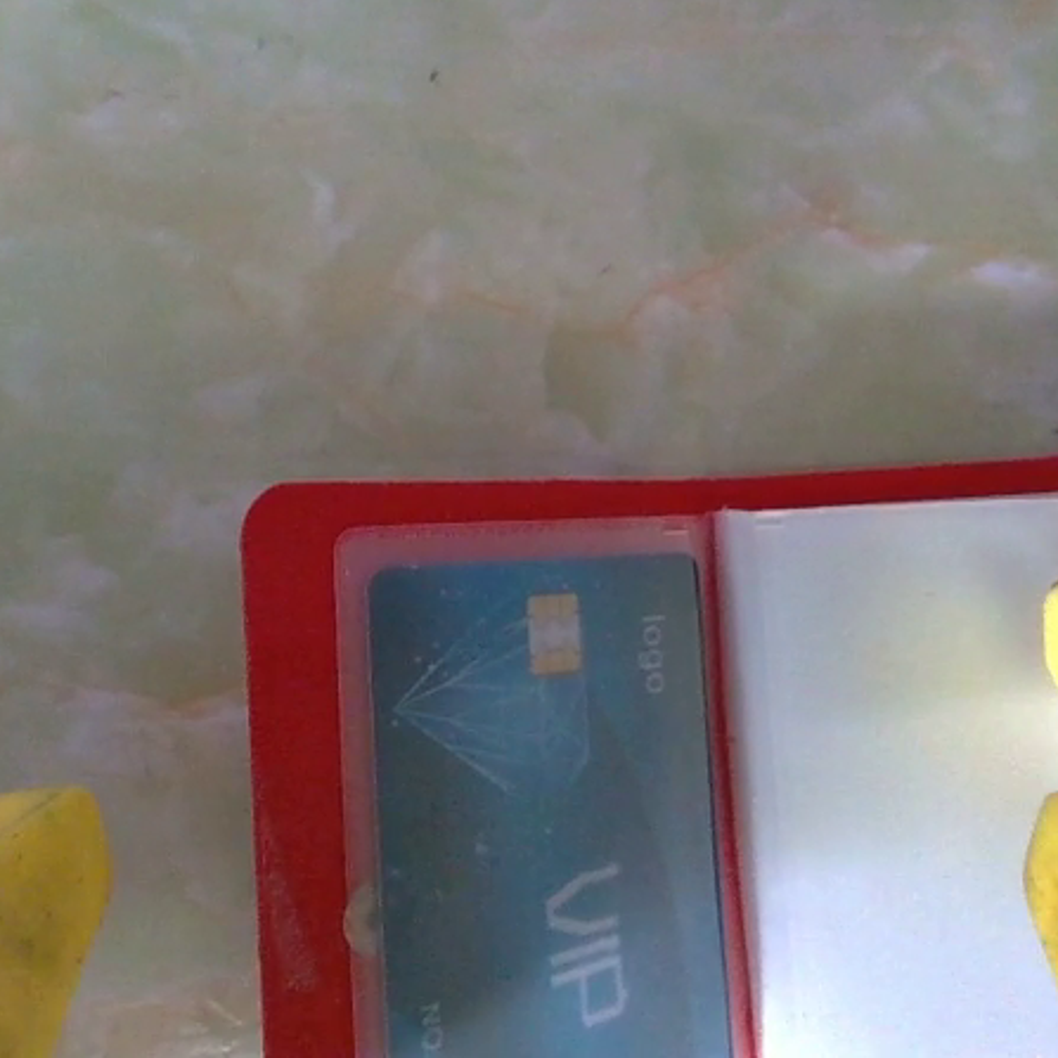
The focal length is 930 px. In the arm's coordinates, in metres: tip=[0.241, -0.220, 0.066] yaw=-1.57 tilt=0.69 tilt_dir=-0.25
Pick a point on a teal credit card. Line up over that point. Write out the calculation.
Teal credit card: at (550, 886)
Spot straight below the gripper: (513, 740)
Error right in the picture ≈ 0.005 m
Error up in the picture ≈ -0.020 m
Picture right, in the arm's axes = (cos(yaw), sin(yaw)) = (cos(-1.57), sin(-1.57)) = (0.001, -1.000)
Picture up, in the arm's axes = (-sin(yaw), cos(yaw)) = (1.000, 0.001)
Move = error right × picture right + error up × picture up = 0.005 × (0.001, -1.000) + (-0.020) × (1.000, 0.001) = (-0.020, -0.005) m
New position = tip + move = (0.241, -0.220) + (-0.020, -0.005) = (0.221, -0.225) m
Length of the move = √((-0.020)² + (-0.005)²) = 0.021 m
Lined up before moving (within 0.02 m)? 0.021 ≥ 0.02, so no
